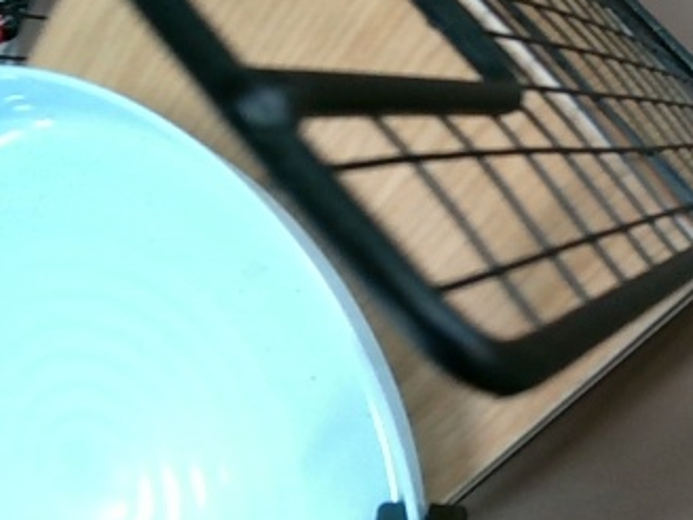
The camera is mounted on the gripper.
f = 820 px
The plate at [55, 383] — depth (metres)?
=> Estimated at 0.214 metres.
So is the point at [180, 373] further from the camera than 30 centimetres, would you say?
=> no
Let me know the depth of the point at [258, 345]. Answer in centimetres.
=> The depth is 18.2 centimetres.
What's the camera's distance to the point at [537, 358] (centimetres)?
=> That's 6.4 centimetres.
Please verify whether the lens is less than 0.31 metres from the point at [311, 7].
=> yes
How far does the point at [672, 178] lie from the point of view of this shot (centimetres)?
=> 14.5 centimetres from the camera.
